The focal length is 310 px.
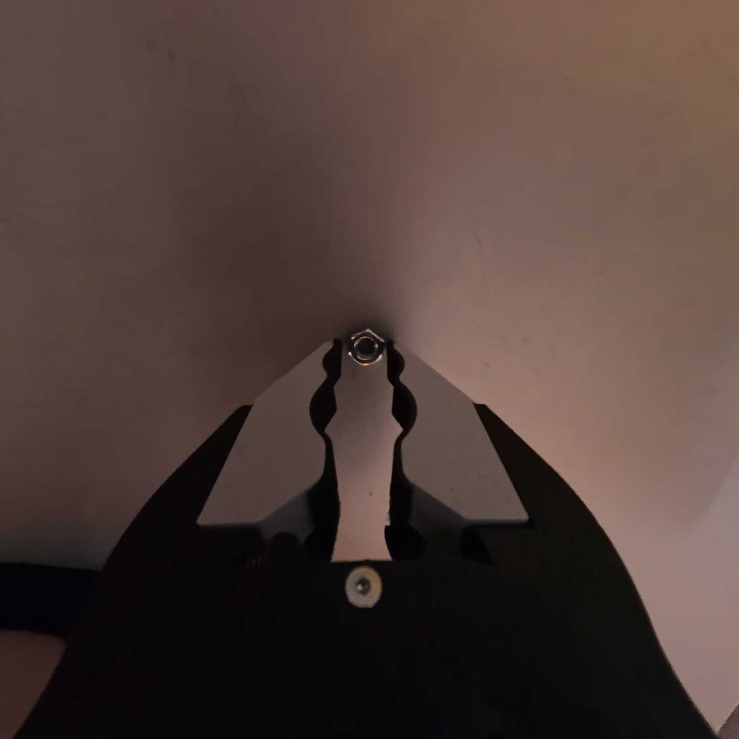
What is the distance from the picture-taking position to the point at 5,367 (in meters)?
0.16

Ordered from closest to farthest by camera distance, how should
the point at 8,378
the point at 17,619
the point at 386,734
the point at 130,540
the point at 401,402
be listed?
the point at 386,734 → the point at 130,540 → the point at 401,402 → the point at 8,378 → the point at 17,619

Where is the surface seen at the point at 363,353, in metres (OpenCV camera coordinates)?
(-0.003, -0.008, 0.152)

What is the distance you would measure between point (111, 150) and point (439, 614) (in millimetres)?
200

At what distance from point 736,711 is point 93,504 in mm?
470

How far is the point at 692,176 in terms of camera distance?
13.4 cm

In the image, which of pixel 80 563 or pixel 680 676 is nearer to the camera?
pixel 80 563

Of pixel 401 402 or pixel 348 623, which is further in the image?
pixel 401 402

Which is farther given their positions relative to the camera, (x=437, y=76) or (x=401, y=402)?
(x=437, y=76)

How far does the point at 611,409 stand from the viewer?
0.17 metres

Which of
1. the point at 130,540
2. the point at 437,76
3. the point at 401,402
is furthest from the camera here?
the point at 437,76

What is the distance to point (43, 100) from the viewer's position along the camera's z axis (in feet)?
0.43

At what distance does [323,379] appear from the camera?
0.10 metres

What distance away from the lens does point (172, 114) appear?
0.430 feet

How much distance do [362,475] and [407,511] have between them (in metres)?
0.11

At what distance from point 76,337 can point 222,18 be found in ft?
0.51

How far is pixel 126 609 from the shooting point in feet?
0.17

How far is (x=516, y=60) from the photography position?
124mm

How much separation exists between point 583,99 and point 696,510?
22.4 centimetres

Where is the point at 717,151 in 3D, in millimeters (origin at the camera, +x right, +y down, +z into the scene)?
(146, -91, 131)

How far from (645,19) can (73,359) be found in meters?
0.29

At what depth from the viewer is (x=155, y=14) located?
0.399ft

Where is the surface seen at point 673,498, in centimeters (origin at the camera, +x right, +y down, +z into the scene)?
(17.4, 7.4, 18.0)
